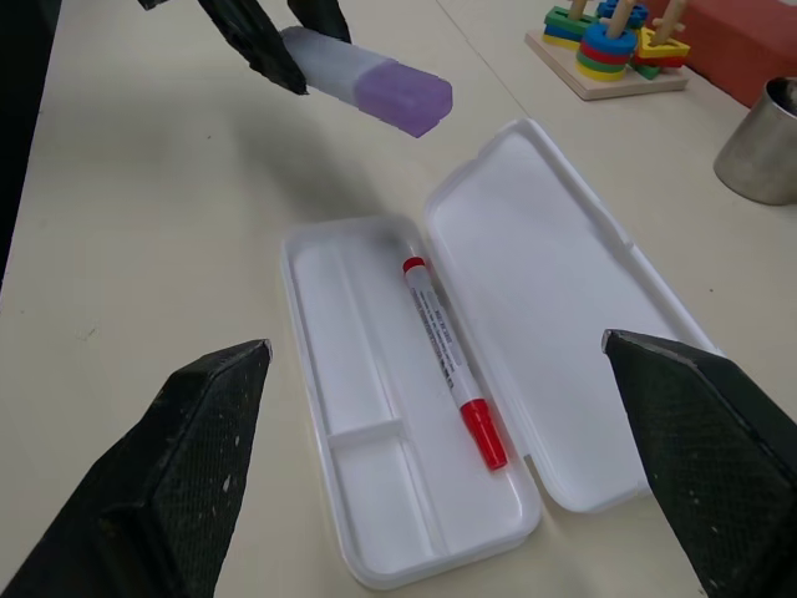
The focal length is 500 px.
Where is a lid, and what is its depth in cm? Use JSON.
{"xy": [538, 268], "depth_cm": 24.6}
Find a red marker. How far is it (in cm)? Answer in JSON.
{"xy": [475, 410], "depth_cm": 23.6}
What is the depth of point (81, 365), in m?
0.244
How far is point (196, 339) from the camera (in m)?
0.258
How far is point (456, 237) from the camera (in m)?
0.292
